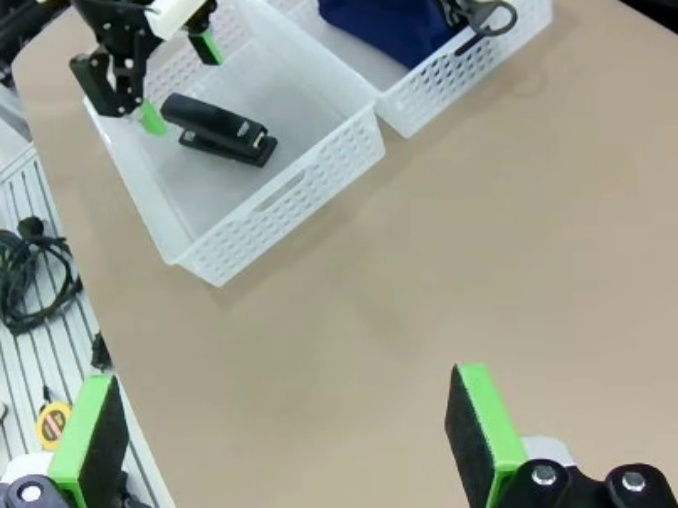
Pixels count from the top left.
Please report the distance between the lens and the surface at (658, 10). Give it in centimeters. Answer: 60 cm
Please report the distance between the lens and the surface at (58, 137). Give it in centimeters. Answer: 74 cm
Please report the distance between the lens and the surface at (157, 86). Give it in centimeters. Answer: 66 cm
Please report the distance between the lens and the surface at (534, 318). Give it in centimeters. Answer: 42 cm
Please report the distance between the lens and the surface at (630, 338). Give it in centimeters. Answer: 39 cm
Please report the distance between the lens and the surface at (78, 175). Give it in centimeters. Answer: 68 cm
